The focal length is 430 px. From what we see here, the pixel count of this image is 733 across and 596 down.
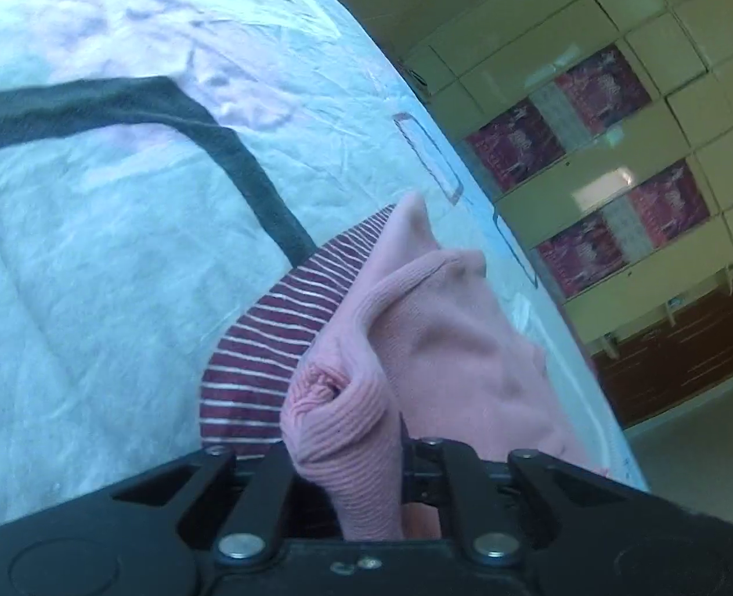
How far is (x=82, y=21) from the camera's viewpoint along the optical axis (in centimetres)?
12.3

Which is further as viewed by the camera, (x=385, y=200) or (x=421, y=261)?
(x=385, y=200)

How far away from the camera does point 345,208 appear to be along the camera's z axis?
22.3cm

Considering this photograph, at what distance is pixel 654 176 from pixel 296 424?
104.43 inches

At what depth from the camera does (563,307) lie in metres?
2.521

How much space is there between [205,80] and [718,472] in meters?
3.533

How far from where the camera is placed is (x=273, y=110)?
0.701 ft

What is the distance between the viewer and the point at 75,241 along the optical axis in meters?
0.095

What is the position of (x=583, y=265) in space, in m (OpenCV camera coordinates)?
(1.316, -0.208, 2.390)

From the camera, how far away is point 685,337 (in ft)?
8.827

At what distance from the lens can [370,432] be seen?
0.090m

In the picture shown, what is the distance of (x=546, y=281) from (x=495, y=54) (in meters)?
1.390

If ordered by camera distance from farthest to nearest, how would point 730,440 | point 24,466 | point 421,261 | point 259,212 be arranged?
point 730,440 > point 421,261 > point 259,212 > point 24,466

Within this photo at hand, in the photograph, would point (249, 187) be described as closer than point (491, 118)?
Yes

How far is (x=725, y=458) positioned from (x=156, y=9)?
3.652 m

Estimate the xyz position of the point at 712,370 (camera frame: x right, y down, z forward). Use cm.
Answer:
(285.9, 55.7, 268.6)

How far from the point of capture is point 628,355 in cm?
291.5

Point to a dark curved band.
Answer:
[148,98]
